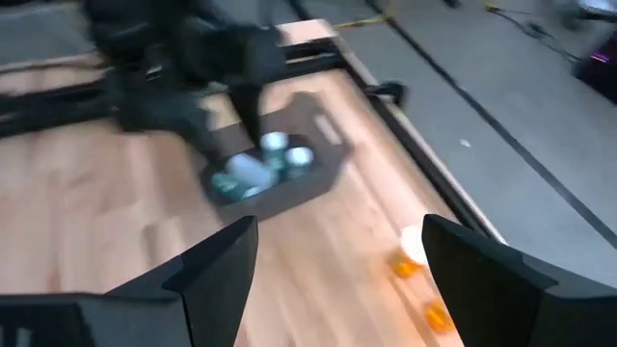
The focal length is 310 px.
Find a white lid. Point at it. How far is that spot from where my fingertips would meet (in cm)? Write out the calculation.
Where the fingertips would meet: pixel (346, 226), depth ≈ 10.9 cm
White lid: pixel (299, 155), depth ≈ 40.3 cm
Forward = object depth - fingertip depth = 40.3 - 10.9 = 29.4 cm
Right of the fingertips ≈ -3.2 cm
Down from the fingertips ≈ -4.1 cm
Distance = √(forward² + right² + down²) = √(29.4² + (-3.2)² + (-4.1)²) = 29.9 cm
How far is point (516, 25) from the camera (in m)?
2.599
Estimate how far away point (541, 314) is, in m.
0.057
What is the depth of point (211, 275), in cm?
6.9
